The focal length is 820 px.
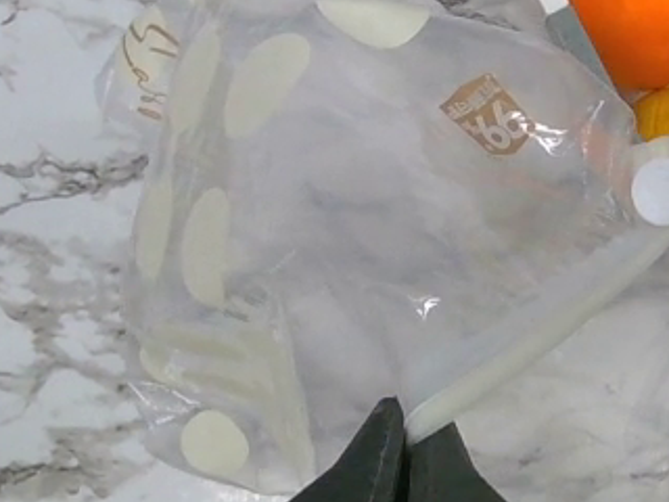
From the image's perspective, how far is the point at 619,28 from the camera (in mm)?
351

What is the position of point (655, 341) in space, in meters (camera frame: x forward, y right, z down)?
(0.412, 0.169, 0.048)

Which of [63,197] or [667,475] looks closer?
[667,475]

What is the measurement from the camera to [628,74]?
1.206 feet

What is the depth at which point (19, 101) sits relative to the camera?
1.508 ft

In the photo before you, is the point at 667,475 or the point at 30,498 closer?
the point at 667,475

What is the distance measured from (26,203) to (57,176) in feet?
0.072

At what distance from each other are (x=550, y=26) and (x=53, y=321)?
0.964 feet

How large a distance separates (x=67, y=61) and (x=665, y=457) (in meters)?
0.377

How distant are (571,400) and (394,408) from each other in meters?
0.309

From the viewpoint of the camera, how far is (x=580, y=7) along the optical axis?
1.190 ft

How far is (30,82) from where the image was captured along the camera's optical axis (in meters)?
0.459

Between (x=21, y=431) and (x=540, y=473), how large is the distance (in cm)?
27.6

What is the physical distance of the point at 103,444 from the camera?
1.473 feet

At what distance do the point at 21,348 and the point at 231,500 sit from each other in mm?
137

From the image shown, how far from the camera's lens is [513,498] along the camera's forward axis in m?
0.419

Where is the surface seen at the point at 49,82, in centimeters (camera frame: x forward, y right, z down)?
(45.8, -14.6, -8.7)

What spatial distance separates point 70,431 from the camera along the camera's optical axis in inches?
17.78

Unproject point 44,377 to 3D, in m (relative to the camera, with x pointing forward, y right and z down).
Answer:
(0.454, -0.151, 0.068)

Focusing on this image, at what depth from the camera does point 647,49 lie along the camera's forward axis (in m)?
0.352
